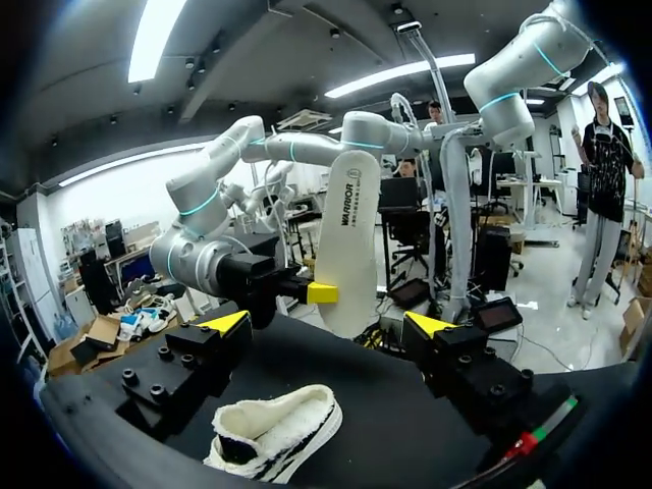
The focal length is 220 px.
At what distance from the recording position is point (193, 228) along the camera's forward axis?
1.206ft

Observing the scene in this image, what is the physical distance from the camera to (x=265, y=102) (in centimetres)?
421.6

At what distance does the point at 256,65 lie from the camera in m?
2.574

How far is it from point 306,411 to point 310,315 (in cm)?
158.7

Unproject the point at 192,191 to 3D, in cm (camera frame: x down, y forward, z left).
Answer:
(-9.3, 35.3, 26.6)

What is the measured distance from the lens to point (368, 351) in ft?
1.197

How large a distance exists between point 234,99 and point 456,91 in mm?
4913

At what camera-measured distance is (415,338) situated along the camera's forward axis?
90 millimetres

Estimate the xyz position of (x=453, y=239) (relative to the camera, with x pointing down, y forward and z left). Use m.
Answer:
(0.005, 0.832, -0.552)

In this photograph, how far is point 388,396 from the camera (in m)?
0.255

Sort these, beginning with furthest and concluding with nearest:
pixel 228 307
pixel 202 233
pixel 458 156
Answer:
pixel 458 156, pixel 228 307, pixel 202 233

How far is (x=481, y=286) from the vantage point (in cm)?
106.5

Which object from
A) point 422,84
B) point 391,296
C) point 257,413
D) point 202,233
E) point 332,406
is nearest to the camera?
point 257,413

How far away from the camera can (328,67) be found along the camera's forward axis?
3078 mm

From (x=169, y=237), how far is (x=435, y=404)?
553 mm

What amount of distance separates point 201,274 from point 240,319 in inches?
10.13

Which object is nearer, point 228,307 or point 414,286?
point 228,307

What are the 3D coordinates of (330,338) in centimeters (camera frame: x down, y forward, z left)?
(21.2, 42.3, -0.5)

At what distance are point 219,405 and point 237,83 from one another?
4455mm

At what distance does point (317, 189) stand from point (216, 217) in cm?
613.7

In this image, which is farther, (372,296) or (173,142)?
(173,142)

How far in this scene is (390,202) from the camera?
1538mm

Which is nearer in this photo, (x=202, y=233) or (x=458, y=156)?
(x=202, y=233)
